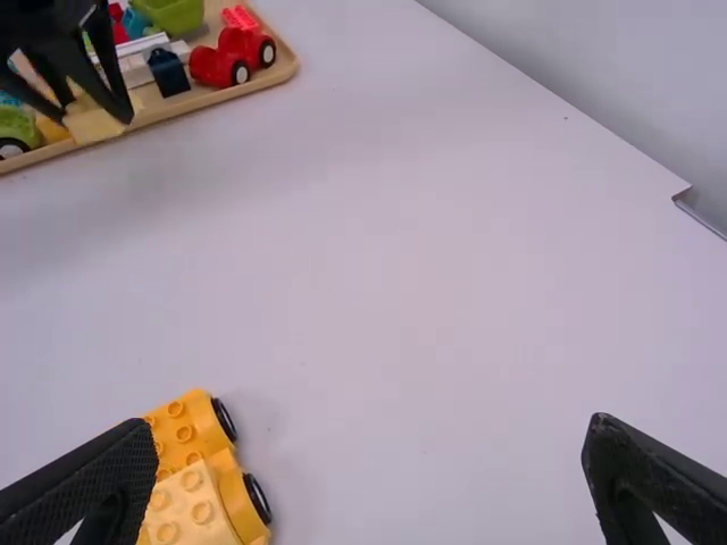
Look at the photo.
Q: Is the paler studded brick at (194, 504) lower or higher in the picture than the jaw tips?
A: lower
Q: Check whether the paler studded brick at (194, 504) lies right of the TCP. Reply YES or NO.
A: NO
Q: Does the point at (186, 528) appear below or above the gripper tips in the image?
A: below
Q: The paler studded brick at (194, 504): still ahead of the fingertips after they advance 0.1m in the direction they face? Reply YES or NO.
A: NO
